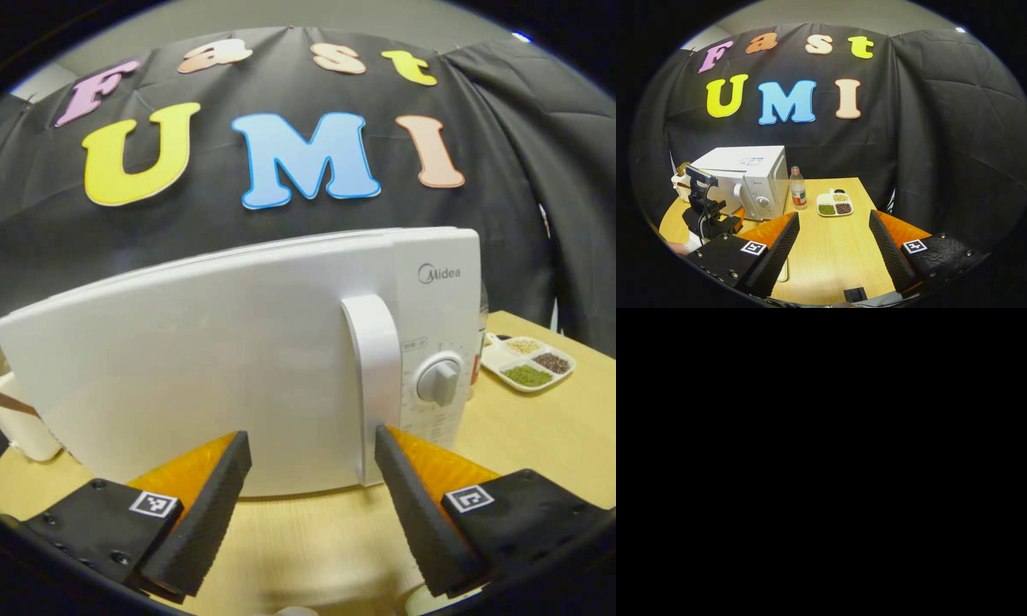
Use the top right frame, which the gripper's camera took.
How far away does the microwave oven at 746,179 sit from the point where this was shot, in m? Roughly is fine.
0.37 m
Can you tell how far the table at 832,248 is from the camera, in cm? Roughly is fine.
34 cm
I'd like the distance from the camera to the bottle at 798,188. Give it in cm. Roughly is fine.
50 cm
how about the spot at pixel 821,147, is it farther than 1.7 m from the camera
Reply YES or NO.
NO
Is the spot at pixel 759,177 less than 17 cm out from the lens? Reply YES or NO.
NO
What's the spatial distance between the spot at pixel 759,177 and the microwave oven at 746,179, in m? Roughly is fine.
0.05 m
